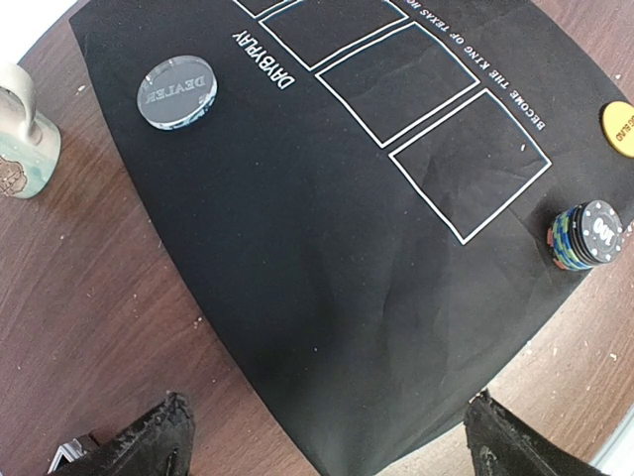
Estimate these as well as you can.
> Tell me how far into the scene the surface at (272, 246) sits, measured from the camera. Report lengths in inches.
8 inches
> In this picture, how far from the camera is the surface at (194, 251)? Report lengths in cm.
19 centimetres
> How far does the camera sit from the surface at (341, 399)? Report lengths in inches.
7 inches
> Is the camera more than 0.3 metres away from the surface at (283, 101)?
No
